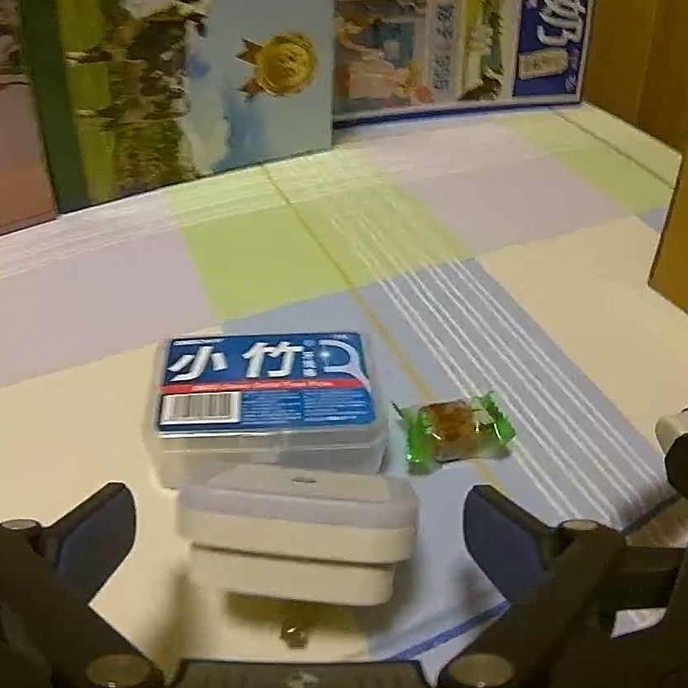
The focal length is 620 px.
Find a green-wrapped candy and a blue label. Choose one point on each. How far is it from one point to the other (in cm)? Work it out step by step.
Green-wrapped candy: at (455, 435), depth ≈ 22.1 cm
Blue label: at (268, 410), depth ≈ 20.8 cm
Offset across the image ≈ 6.8 cm
Depth offset = 22.1 - 20.8 = 1.3 cm
Straight-line distance = sqrt(offset across the image^2 + depth offset^2) = sqrt(6.8^2 + 1.3^2) = 6.9 cm
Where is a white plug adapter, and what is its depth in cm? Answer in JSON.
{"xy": [297, 547], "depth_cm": 14.7}
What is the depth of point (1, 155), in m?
0.329
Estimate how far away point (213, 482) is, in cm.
15.7
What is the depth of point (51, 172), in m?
0.353
